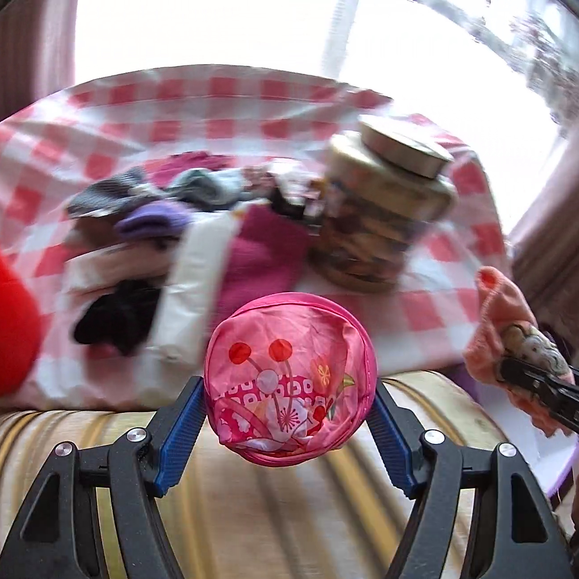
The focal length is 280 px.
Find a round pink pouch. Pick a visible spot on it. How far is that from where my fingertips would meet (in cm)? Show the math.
Where the fingertips would meet: at (283, 379), depth ≈ 13.1 cm
Round pink pouch: at (290, 379), depth ≈ 9.7 cm
Ahead = object depth − fingertip depth = 9.7 − 13.1 = -3.4 cm
Right of the fingertips ≈ 0.2 cm
Down from the fingertips ≈ -0.9 cm
Straight-line distance = √(ahead² + right² + down²) = √((-3.4)² + 0.2² + (-0.9)²) = 3.5 cm
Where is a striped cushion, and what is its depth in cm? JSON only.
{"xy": [244, 511], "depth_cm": 11.4}
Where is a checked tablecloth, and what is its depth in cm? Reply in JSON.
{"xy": [182, 106], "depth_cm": 42.9}
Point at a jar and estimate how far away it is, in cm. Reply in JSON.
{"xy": [378, 214], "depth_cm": 23.1}
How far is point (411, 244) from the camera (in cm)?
26.6
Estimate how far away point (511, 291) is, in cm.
15.2
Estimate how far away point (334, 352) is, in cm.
10.2
